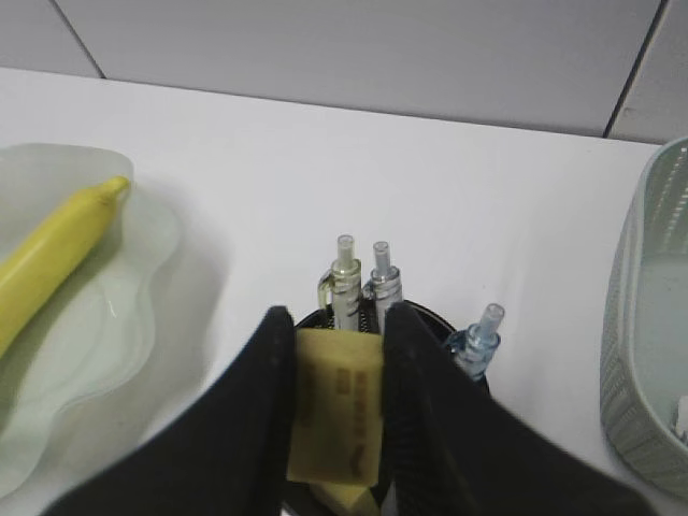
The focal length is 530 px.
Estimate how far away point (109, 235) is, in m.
0.314
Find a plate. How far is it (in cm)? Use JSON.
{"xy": [89, 339], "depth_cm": 28.6}
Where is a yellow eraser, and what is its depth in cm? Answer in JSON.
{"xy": [338, 421], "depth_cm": 10.7}
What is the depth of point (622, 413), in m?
0.206
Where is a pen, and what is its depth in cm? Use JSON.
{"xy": [340, 280], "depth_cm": 17.8}
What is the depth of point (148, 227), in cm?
31.6
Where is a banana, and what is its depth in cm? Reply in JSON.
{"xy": [60, 242], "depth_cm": 29.1}
